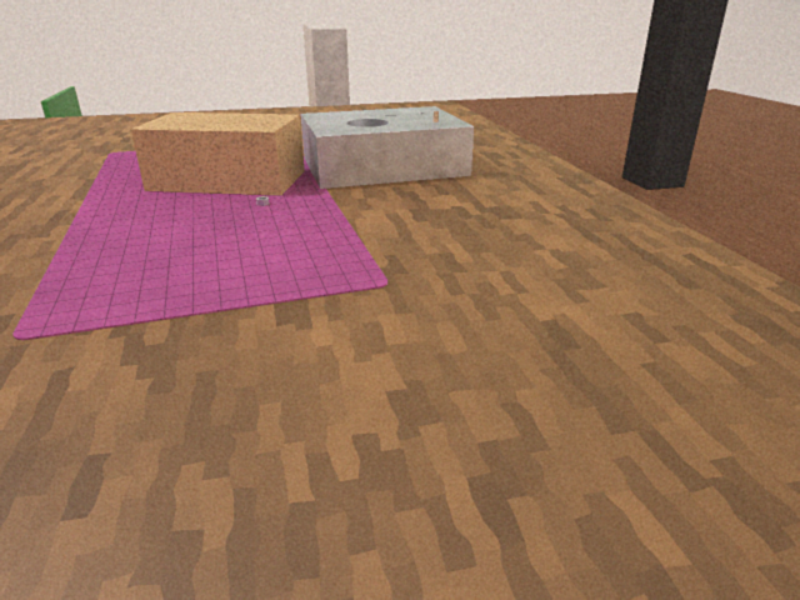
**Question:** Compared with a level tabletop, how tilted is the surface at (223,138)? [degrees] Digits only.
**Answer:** 89

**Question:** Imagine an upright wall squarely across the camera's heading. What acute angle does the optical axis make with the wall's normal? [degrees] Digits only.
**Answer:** 28

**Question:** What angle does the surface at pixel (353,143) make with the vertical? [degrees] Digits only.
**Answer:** 0

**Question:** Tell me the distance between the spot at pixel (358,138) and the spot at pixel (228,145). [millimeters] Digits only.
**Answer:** 150

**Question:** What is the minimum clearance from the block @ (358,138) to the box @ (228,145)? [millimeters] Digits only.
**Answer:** 8

